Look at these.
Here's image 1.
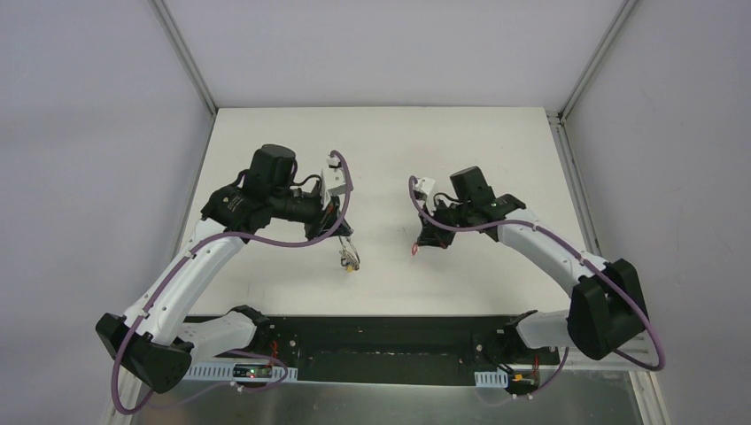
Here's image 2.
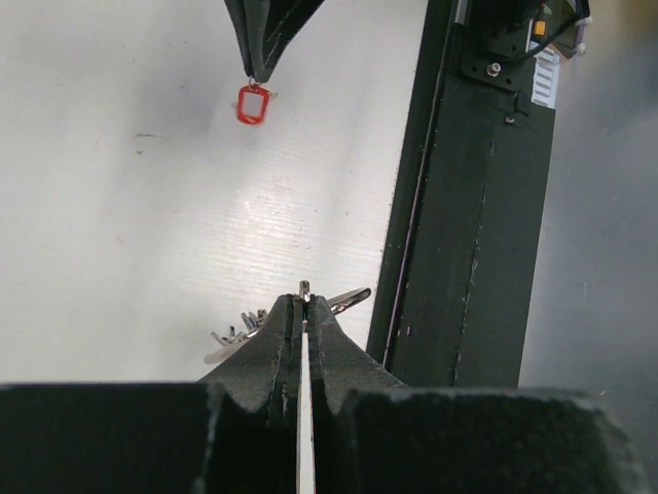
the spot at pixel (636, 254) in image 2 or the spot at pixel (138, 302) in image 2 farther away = the spot at pixel (636, 254) in image 2
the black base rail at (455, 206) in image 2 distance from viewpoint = 44.1cm
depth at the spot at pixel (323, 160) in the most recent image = 41.7cm
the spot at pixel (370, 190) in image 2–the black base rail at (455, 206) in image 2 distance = 8.8cm
